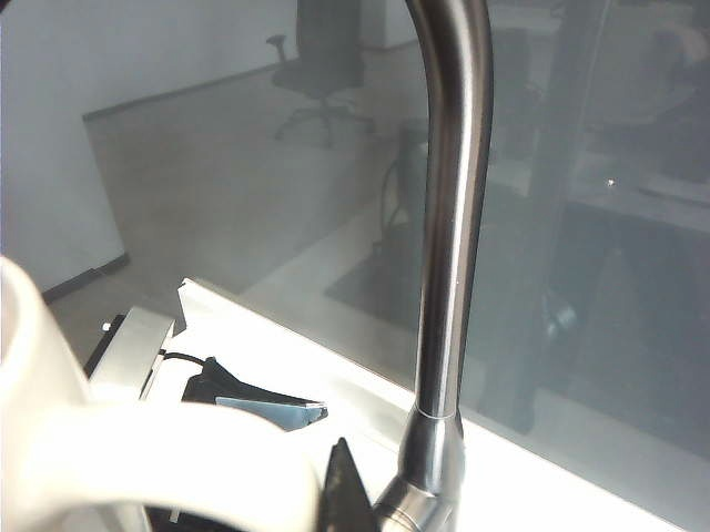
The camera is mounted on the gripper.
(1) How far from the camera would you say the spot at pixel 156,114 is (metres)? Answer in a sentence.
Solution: Along the camera's viewing axis, the spot at pixel 156,114 is 0.443 metres out.
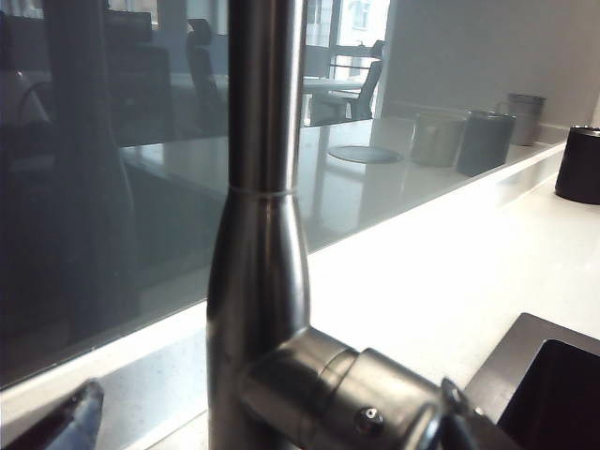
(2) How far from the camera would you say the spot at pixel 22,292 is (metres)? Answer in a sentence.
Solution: Along the camera's viewing axis, the spot at pixel 22,292 is 0.178 metres out.
